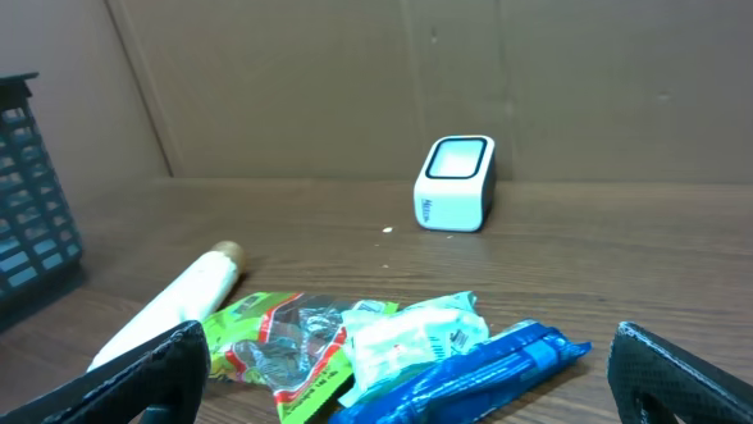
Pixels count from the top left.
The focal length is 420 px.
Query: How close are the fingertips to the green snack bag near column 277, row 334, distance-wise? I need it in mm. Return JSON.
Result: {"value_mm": 311}
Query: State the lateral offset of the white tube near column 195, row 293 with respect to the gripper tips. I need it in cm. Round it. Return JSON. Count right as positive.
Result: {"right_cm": -22}
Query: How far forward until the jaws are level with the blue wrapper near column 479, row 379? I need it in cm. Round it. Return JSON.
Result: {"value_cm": 13}
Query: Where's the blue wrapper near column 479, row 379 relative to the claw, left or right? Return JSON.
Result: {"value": "right"}
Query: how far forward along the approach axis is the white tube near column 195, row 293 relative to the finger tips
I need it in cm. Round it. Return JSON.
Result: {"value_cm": 28}
